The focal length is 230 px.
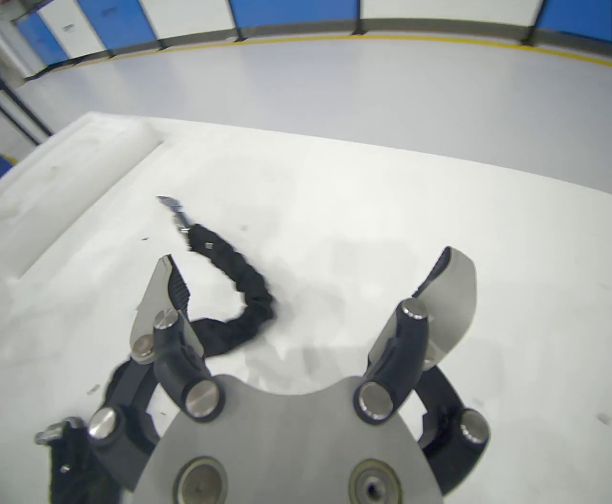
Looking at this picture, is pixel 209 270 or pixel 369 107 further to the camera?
pixel 369 107

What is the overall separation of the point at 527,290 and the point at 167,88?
306.6cm

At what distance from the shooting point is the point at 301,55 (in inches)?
82.57

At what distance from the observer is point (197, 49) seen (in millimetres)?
2818

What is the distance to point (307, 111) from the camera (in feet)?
5.124

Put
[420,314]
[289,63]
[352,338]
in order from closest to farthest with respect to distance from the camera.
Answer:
[420,314] → [352,338] → [289,63]

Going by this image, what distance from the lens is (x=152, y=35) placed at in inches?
120.49

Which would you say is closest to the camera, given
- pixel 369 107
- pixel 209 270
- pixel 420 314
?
pixel 420 314

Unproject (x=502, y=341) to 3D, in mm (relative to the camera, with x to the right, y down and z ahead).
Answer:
(160, 76, 166)

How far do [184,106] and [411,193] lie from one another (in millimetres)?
2357

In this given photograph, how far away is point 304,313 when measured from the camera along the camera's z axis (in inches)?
8.01

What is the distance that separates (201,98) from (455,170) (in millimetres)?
2352

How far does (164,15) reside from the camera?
281.9 cm

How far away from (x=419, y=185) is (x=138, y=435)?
298mm

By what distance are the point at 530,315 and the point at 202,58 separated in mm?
3527

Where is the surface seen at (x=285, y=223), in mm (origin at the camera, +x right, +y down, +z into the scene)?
(-14, -24, 261)

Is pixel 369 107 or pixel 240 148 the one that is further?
pixel 369 107

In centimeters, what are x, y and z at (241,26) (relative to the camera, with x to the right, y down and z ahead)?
(-63.8, -255.7, 254.0)

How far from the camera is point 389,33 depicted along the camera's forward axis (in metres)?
1.981

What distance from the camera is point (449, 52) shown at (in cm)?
167.3

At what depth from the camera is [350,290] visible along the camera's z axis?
208 millimetres

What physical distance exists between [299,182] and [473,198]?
0.200 metres
